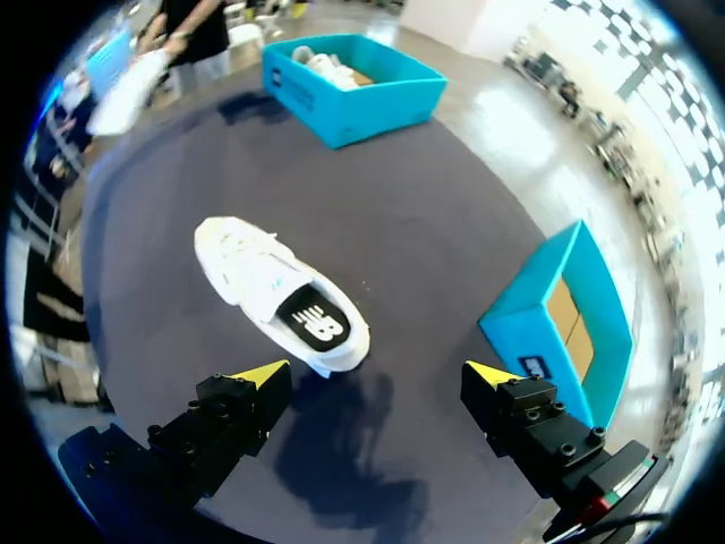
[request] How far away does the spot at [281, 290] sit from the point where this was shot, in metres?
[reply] 0.206
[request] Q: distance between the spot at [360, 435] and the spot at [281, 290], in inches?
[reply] 9.1
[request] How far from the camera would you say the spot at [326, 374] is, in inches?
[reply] 11.3
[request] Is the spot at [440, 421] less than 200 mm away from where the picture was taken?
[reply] nope
